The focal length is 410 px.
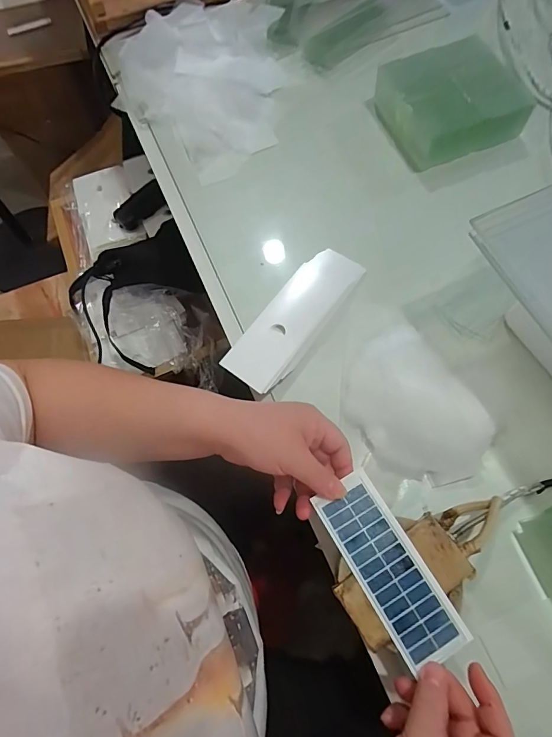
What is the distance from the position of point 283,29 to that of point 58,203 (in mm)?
579

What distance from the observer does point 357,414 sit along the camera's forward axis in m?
0.398

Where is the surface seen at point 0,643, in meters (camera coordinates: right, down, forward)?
(-0.121, 0.120, 0.177)

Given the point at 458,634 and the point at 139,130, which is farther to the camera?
the point at 139,130

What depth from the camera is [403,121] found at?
49.2cm

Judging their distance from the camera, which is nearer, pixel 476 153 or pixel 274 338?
pixel 274 338

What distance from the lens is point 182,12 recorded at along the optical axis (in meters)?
0.580

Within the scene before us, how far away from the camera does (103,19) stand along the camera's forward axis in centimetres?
59.7

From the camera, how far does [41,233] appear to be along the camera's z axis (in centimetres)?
140.4

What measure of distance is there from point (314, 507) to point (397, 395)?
138 mm

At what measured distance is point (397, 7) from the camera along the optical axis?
1.900ft

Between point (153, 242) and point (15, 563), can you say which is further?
point (153, 242)

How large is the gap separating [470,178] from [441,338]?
0.721 feet

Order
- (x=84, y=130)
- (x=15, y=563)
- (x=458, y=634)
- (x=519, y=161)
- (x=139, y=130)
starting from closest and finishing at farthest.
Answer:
(x=15, y=563) < (x=458, y=634) < (x=519, y=161) < (x=139, y=130) < (x=84, y=130)

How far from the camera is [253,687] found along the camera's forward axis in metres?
0.329

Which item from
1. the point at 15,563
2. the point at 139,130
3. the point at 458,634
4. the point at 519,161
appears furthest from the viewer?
the point at 139,130

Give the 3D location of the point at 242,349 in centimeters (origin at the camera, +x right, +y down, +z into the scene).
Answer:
(-3.4, -1.9, 40.5)

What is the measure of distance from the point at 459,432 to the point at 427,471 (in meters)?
0.046

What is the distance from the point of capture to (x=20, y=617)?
18.9 centimetres

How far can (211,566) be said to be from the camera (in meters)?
0.361

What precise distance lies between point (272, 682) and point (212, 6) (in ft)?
3.060

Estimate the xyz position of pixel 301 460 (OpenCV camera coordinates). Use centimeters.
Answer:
(2.0, 7.4, 32.6)

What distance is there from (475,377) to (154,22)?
2.044 ft
